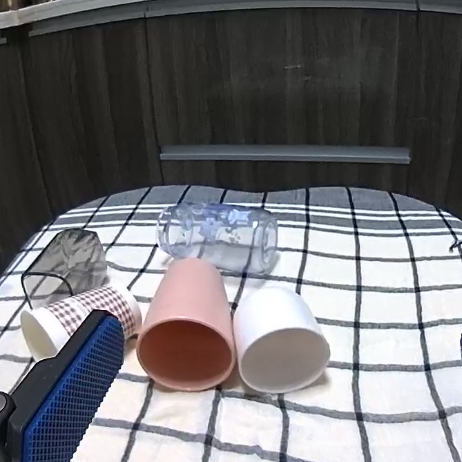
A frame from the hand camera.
If the arm picks up objects in order from the left of the image to the right, which does it grab first, the white cup @ (280,340) or the pink cup @ (188,350)?
the pink cup
To crop this photo so the pink cup @ (188,350) is cut out but the patterned paper cup @ (45,328) stays in, which side should be trimmed: left or right?
right
